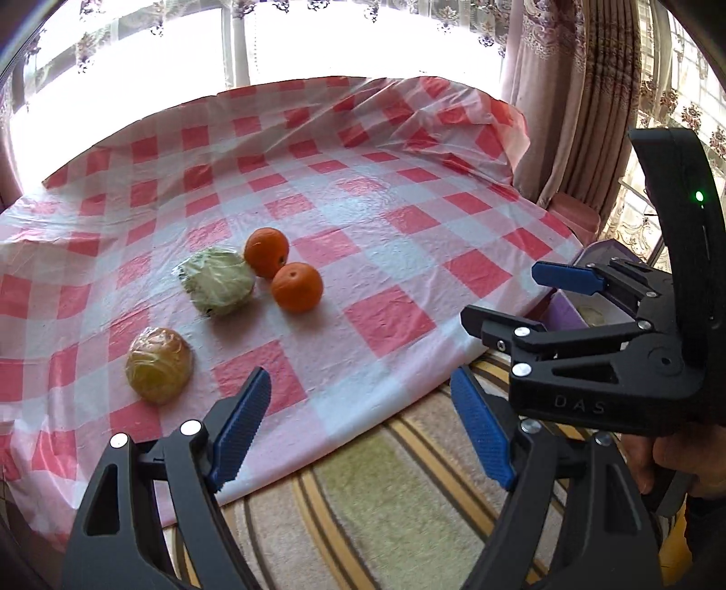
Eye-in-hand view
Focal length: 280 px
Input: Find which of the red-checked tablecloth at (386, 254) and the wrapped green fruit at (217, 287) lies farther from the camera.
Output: the red-checked tablecloth
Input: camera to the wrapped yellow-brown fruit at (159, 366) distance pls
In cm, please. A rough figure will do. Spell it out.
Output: sixteen centimetres
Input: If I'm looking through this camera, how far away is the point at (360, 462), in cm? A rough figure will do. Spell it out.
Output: fourteen centimetres
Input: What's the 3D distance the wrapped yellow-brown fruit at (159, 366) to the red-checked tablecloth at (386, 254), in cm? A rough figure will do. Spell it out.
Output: twenty-three centimetres
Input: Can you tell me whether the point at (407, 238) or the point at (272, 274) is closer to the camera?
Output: the point at (272, 274)
